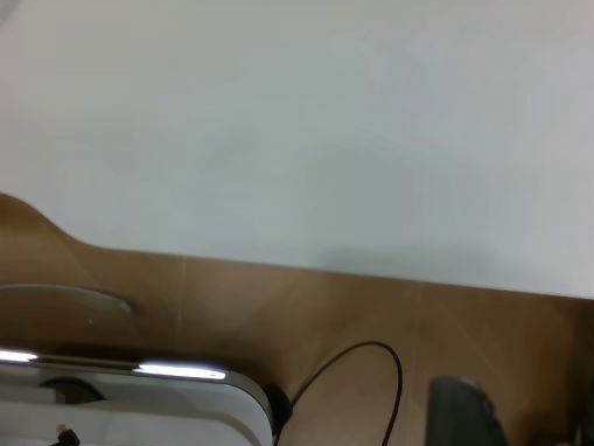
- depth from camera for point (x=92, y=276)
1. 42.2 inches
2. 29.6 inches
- 1
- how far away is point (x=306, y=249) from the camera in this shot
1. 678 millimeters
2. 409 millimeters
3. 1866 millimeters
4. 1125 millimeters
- 2
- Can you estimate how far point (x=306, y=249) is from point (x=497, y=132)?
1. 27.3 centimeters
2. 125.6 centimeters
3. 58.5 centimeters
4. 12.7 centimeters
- 4
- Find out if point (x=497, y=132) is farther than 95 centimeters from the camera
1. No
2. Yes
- 1
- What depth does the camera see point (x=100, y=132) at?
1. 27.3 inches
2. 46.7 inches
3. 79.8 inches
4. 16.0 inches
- 4
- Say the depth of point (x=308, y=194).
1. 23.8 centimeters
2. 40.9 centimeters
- 2
